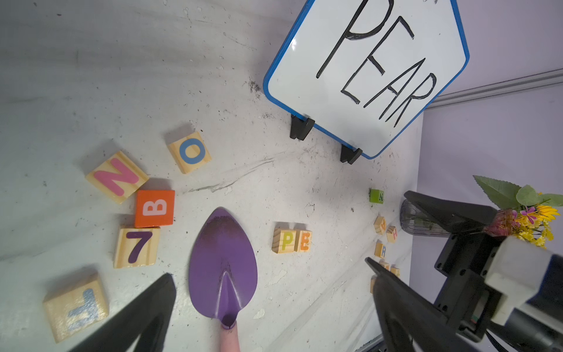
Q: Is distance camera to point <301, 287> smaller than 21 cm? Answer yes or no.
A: No
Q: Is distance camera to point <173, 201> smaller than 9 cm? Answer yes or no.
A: No
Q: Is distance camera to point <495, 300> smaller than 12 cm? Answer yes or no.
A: No
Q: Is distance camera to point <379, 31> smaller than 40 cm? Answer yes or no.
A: Yes
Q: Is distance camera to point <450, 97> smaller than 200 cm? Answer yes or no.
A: Yes
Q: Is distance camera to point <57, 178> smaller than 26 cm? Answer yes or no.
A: Yes
